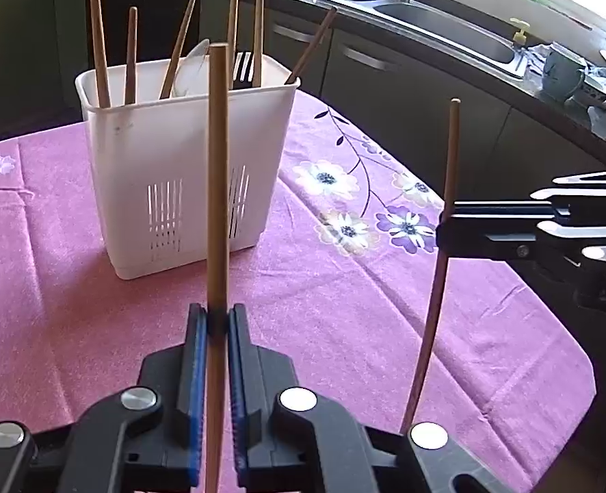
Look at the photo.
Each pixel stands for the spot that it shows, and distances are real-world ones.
So how far is the point at (226,320) from the point at (248,80)? No need to be exact. Spell it out. Twenty-four centimetres.
Going by depth from the camera, is the point at (13,178) the nearer one relative to the point at (327,55)? (Y/N) Y.
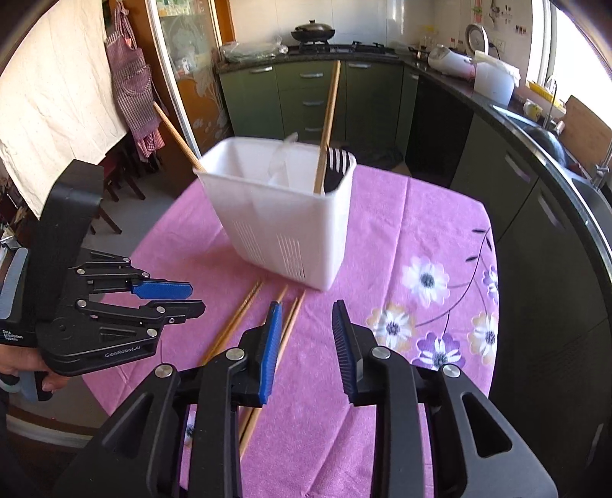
So how far is the point at (246,267) from the point at (423,249)? No need to be exact. Spell it out. Twenty-five centimetres.
Going by depth from the camera, is the point at (106,182) the nearer one relative to the point at (246,267)? (Y/N) N.
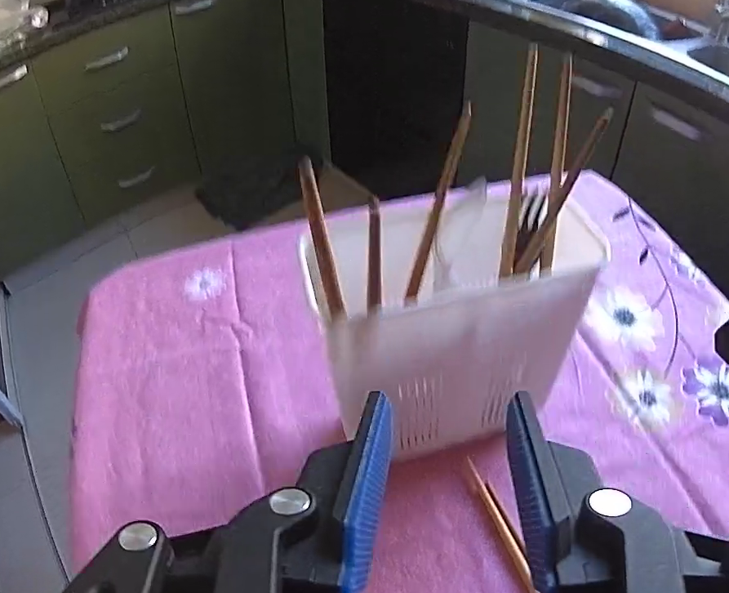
So how far is the point at (384,151) from the point at (398,470)? No need to be exact. Spell it out. One hundred twenty-five centimetres.
Going by depth from the camera, is the point at (628,449) the nearer one relative to the point at (181,48)? (Y/N) Y.
